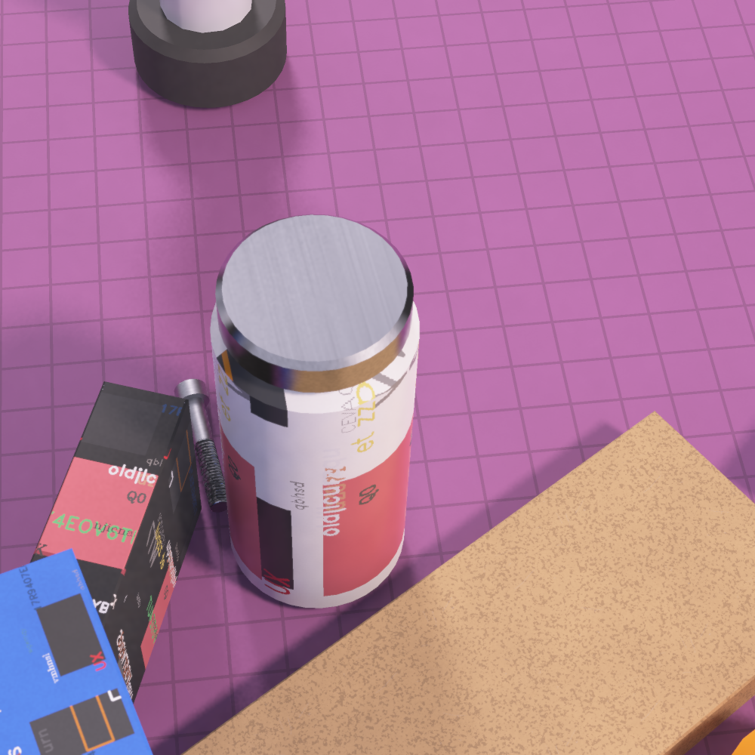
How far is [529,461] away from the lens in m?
0.64

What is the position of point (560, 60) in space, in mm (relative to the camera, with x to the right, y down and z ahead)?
(83, -144, 762)

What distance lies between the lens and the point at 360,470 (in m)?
0.53

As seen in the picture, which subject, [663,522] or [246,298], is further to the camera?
[663,522]

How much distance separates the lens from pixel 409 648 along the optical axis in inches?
22.26

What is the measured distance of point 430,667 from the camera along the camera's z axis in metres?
0.56

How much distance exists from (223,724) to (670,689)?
0.15m

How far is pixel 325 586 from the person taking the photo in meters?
0.58

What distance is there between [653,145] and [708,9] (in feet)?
0.30

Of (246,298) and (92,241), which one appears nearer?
(246,298)

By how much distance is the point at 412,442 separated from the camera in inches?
25.30

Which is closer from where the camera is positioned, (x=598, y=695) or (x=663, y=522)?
(x=598, y=695)

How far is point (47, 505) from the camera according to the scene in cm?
62.3

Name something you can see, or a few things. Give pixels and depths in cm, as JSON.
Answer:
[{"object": "box", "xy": [129, 515], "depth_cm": 53.6}]

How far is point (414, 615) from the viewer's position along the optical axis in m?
0.57

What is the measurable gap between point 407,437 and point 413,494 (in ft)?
0.30

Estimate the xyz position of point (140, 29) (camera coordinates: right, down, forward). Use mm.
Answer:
(-102, -149, 720)

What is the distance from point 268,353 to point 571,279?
240 mm
